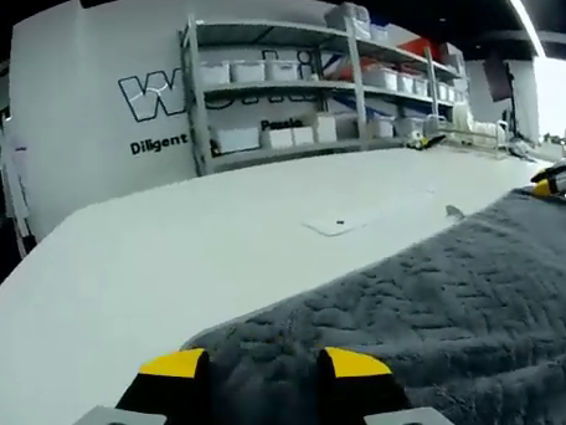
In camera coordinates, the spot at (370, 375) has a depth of 8.1 centimeters.
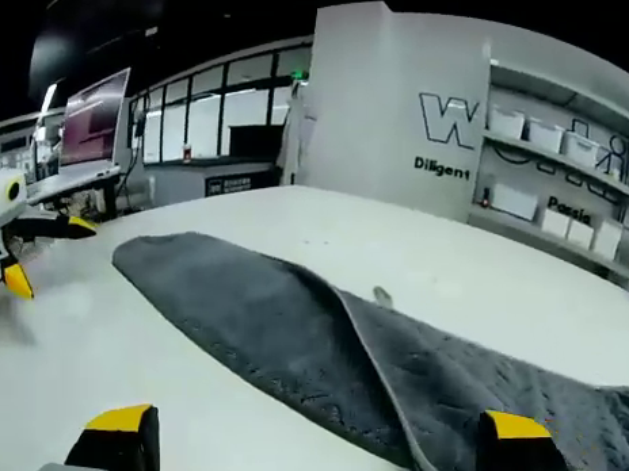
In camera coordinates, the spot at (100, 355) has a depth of 18.8 centimeters.
